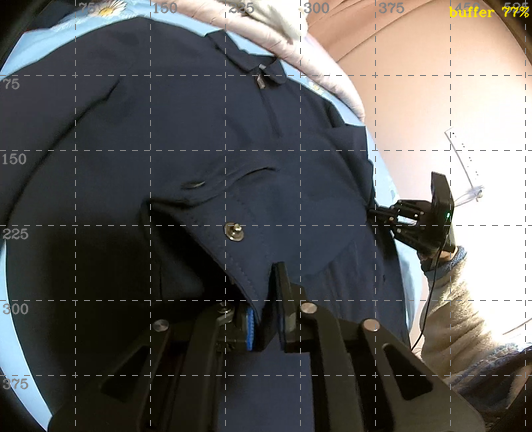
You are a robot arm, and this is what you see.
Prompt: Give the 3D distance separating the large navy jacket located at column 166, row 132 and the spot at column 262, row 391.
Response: The distance separating the large navy jacket located at column 166, row 132 and the spot at column 262, row 391 is roughly 0.211 m.

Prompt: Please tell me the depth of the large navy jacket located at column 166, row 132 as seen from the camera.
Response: From the lens, the large navy jacket located at column 166, row 132 is about 0.139 m away.

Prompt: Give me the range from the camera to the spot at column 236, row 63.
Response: The camera sees the spot at column 236, row 63 at a depth of 0.246 m.

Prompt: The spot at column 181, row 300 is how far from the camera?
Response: The range from the camera to the spot at column 181, row 300 is 0.107 m.

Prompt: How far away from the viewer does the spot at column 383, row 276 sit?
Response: Measured from the camera, the spot at column 383, row 276 is 0.276 m away.

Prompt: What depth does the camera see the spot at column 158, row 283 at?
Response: The distance between the lens and the spot at column 158, row 283 is 0.103 m.

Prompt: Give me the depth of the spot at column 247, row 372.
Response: The picture puts the spot at column 247, row 372 at a depth of 0.111 m.

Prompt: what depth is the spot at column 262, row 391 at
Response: The z-distance from the camera to the spot at column 262, row 391 is 0.109 m.

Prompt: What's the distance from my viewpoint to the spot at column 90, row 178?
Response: The spot at column 90, row 178 lies at roughly 0.091 m from the camera.

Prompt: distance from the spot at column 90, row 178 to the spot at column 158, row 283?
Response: The estimated distance from the spot at column 158, row 283 to the spot at column 90, row 178 is 0.079 m.

